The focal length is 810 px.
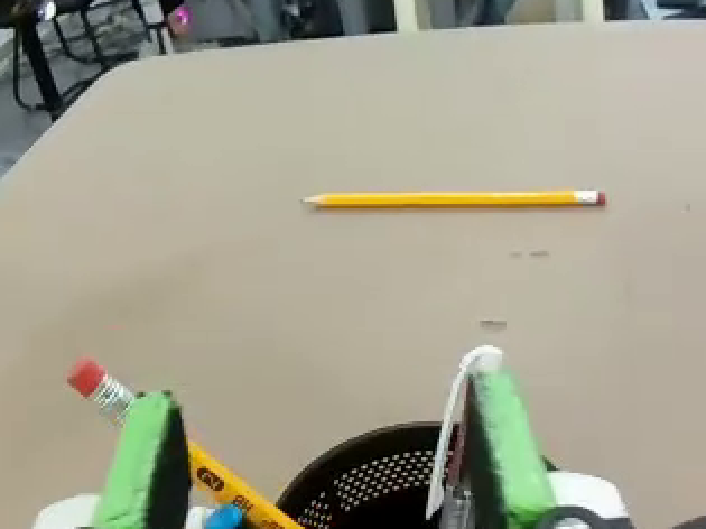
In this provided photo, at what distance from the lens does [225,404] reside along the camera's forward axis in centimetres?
37.8

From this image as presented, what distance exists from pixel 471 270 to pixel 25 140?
2.603 meters

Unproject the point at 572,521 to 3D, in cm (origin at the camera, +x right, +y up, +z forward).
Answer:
(3.0, -3.4, 10.3)

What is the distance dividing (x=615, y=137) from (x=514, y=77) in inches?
4.73

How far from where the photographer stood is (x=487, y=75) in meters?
0.604

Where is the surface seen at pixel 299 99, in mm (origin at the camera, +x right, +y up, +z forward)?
(-42, 129, 627)

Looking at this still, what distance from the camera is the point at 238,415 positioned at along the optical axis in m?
0.372

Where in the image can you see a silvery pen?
(458,460)

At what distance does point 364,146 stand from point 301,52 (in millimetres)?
196

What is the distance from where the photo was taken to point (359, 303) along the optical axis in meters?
0.421

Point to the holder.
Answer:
[373, 509]

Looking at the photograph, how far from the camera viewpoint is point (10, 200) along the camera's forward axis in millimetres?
584

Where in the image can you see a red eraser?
[86,379]

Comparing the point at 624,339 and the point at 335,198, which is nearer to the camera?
the point at 624,339

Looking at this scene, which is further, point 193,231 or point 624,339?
point 193,231

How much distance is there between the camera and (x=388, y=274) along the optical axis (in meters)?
0.435

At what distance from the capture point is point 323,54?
694mm

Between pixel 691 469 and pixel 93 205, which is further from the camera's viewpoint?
pixel 93 205

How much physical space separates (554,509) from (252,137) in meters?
0.511

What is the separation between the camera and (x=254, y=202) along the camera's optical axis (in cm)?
51.7
